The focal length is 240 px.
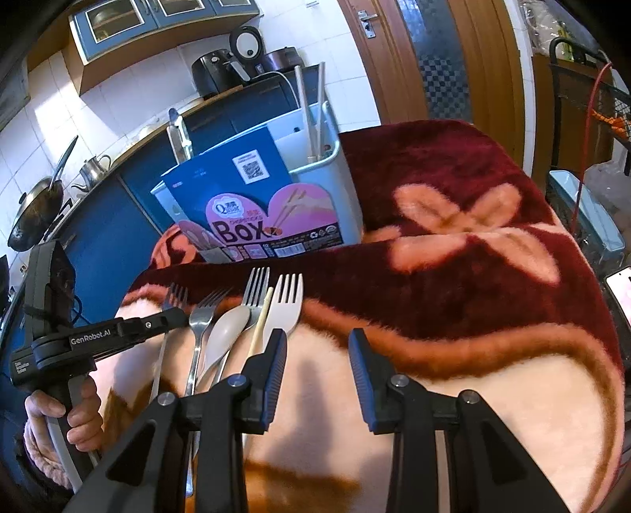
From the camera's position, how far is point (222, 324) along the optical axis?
175 mm

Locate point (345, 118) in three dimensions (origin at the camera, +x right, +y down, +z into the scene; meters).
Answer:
(0.186, -0.976, 1.288)

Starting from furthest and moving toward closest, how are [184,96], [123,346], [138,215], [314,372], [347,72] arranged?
1. [347,72]
2. [184,96]
3. [138,215]
4. [123,346]
5. [314,372]

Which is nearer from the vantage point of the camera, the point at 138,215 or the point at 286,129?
the point at 286,129

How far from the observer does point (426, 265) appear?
159mm

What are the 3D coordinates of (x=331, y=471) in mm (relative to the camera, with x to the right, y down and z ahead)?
(8, 103, 95)

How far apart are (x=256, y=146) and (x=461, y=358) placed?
0.597 feet

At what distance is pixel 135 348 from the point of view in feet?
0.70

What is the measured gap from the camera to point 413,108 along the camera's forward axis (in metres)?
1.01

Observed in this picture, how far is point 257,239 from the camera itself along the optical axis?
0.673 feet

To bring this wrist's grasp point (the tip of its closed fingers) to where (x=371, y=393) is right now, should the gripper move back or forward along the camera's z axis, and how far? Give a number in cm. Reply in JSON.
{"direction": "back", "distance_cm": 5.4}

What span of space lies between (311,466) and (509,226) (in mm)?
239

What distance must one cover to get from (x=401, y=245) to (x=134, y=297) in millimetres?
362

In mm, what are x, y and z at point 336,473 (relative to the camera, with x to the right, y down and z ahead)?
(11, 103, 93)

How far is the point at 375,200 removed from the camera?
0.24m

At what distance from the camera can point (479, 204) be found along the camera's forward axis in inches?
7.51

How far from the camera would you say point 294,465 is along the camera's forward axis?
0.335 feet

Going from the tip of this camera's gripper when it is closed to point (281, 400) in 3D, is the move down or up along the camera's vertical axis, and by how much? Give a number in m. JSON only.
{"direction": "down", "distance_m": 0.041}

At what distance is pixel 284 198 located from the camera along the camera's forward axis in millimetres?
172

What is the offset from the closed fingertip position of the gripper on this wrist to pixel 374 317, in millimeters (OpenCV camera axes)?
(36, -9, 20)

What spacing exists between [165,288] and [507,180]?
0.42 m

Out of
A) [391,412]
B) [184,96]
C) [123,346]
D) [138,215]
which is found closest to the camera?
[391,412]

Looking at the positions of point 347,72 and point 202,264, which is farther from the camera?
point 347,72

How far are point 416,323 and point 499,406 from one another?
0.07 metres

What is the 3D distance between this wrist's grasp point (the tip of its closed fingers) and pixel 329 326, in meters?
0.03

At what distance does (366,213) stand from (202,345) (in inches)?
7.82

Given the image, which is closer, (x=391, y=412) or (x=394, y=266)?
(x=391, y=412)
